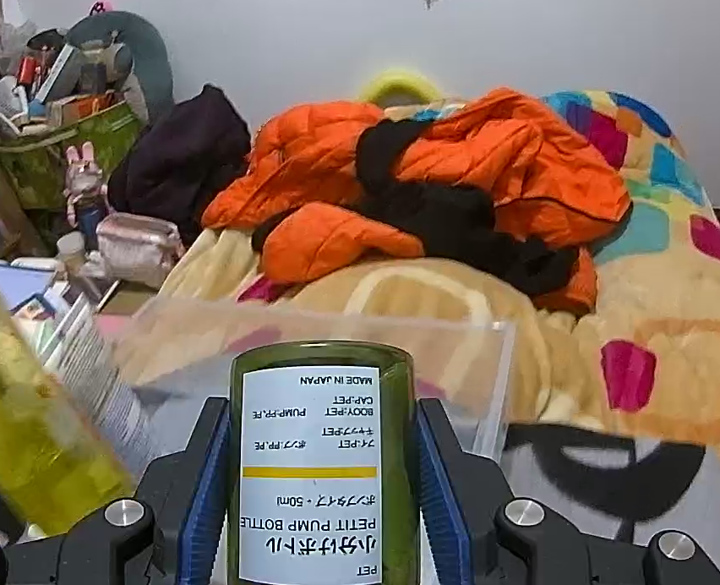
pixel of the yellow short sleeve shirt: No yellow short sleeve shirt in view
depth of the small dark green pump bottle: 3.6 inches
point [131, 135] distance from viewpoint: 68.0 inches
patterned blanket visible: Yes
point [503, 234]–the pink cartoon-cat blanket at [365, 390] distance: Not in the image
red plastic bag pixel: Red plastic bag not visible
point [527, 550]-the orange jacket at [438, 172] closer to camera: Point [527, 550]
